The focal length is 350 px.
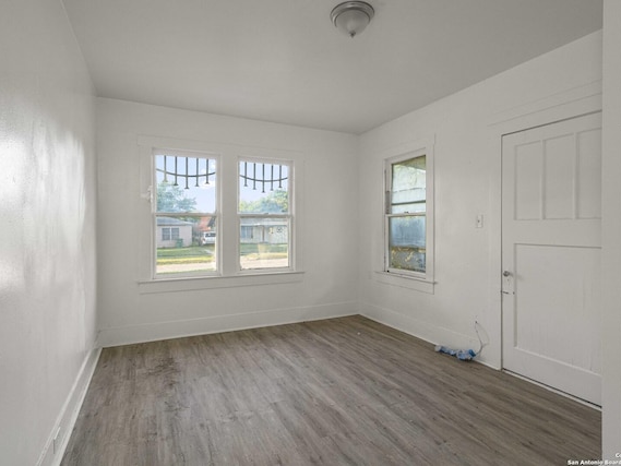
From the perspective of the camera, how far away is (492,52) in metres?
2.88

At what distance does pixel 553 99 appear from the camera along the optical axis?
111 inches

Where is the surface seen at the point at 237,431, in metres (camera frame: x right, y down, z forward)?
(-0.48, 1.30, 2.30)

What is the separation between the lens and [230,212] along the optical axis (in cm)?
452

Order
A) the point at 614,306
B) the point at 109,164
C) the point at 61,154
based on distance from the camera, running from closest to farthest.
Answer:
the point at 614,306 → the point at 61,154 → the point at 109,164

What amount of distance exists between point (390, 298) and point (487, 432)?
8.13 feet

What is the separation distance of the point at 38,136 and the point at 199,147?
8.68ft

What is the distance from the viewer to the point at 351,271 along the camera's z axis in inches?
209

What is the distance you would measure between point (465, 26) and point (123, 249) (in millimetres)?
3908

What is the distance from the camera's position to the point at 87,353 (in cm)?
311

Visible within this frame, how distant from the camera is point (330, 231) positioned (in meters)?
5.16

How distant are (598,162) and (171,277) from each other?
14.0ft

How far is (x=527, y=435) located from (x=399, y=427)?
79cm

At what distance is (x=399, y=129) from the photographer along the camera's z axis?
4.51m

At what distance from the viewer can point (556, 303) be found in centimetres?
286

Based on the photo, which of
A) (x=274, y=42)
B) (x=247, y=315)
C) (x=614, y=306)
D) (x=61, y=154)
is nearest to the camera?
(x=614, y=306)

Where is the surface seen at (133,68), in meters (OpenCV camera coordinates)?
(-1.58, -1.47, 3.15)

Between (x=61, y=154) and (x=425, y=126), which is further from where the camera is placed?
(x=425, y=126)

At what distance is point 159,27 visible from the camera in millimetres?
2538

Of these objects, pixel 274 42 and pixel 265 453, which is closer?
pixel 265 453

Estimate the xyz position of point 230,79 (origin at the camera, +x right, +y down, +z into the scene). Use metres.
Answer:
(-0.76, -1.48, 3.38)

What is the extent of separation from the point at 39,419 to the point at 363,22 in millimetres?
2939
